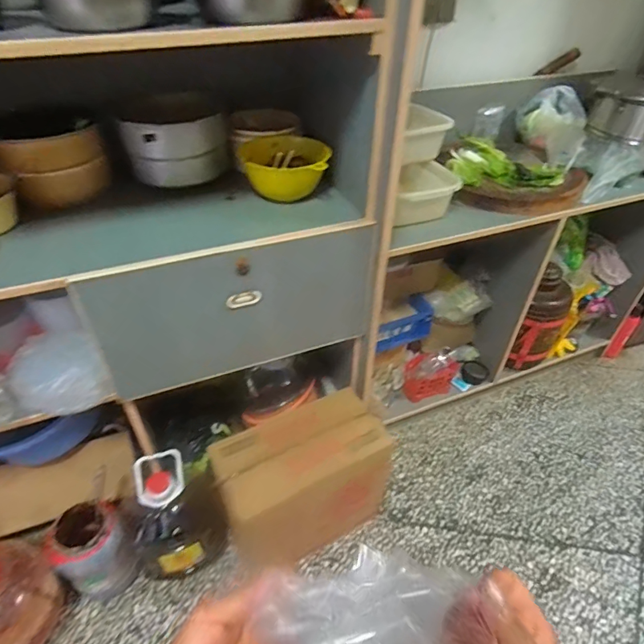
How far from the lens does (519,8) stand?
1.22 m

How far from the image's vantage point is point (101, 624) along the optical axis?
42.45 inches

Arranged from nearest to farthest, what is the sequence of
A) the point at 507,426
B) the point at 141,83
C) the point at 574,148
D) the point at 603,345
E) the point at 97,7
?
the point at 97,7 < the point at 141,83 < the point at 574,148 < the point at 507,426 < the point at 603,345

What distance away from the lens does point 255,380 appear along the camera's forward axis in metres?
1.47

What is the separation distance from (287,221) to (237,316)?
0.843ft

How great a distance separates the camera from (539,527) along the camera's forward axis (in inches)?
51.77

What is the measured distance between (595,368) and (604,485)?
513mm

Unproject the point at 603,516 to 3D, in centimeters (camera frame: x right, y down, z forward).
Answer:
(85.9, 59.5, 133.2)

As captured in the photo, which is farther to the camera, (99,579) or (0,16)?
(99,579)

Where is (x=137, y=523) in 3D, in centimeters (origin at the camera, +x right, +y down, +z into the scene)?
(-44.5, 48.6, 104.4)

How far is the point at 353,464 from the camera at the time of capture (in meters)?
1.02

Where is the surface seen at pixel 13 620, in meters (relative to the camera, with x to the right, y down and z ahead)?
(-0.635, 0.615, 0.888)

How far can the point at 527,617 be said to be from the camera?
28.3 cm

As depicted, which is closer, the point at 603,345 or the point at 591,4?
the point at 591,4

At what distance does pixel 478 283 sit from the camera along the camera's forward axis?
147.3 cm

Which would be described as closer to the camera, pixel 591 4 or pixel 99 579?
pixel 99 579

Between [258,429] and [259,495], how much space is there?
0.16 meters

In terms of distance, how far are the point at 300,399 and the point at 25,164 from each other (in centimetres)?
86.4

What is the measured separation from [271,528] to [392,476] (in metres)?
0.57

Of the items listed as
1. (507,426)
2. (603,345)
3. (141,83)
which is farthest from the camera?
(603,345)

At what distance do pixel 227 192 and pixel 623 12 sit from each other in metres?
1.29

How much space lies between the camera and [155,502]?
1.02 metres

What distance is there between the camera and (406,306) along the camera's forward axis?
4.537 ft
